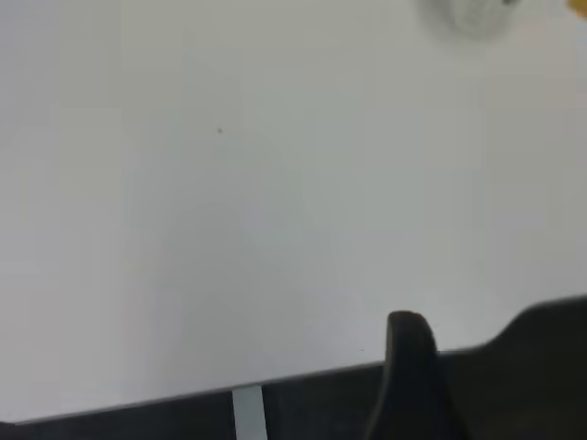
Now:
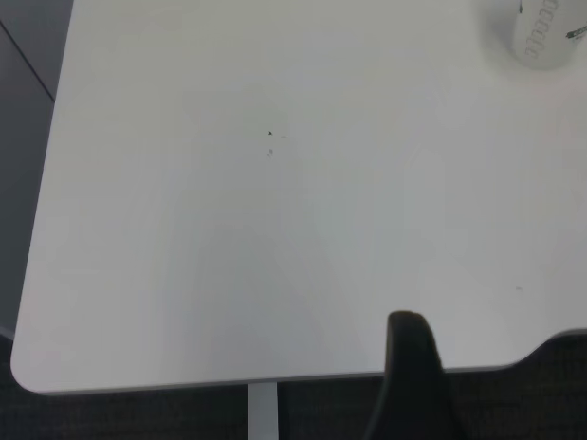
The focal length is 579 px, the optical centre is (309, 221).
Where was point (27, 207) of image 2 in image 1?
out of view
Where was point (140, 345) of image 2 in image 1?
[110, 368]
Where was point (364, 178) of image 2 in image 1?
[320, 167]
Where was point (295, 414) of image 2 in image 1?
[282, 410]
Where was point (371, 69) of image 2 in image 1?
[313, 55]
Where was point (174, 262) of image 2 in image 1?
[135, 277]
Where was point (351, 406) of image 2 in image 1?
[337, 393]
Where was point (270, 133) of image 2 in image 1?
[218, 132]
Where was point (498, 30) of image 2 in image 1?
[435, 2]
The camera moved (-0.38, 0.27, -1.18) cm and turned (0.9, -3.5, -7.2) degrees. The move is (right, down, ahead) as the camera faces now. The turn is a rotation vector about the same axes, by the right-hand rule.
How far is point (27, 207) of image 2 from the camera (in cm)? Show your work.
Match in image 1: out of view, so can't triangulate
Depth by eye: about 114.0 cm
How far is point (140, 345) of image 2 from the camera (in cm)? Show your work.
Match in image 1: (110, 368)
Lens distortion: small
Without the rotation = (110, 368) rotated by (-0.9, 3.5, 7.2) degrees = (131, 351)
Shift in x = 131 - 140 = -9 px, too small to triangulate
Depth by eye: about 48.5 cm
